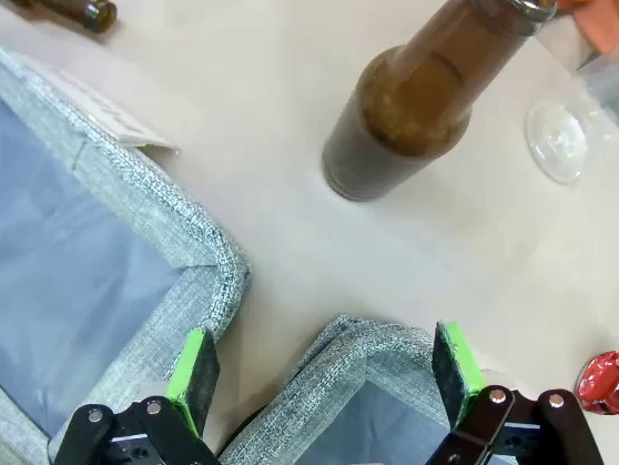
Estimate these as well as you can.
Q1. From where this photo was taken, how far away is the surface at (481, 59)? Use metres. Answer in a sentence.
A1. The camera sees the surface at (481, 59) at a depth of 0.116 metres.

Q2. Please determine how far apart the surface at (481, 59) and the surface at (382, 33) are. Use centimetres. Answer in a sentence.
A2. The surface at (382, 33) lies at a distance from the surface at (481, 59) of about 20.1 centimetres.

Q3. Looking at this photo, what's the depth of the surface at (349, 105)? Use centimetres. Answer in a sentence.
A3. From where the picture was taken, the surface at (349, 105) is about 18.6 centimetres away.

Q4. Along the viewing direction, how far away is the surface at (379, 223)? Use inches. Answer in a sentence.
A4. Seen from the camera, the surface at (379, 223) lies at a depth of 10.7 inches.

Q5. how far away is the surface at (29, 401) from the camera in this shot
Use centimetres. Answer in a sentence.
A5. From the viewpoint of this photo, the surface at (29, 401) is 21.4 centimetres away.

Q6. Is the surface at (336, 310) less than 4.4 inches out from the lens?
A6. No

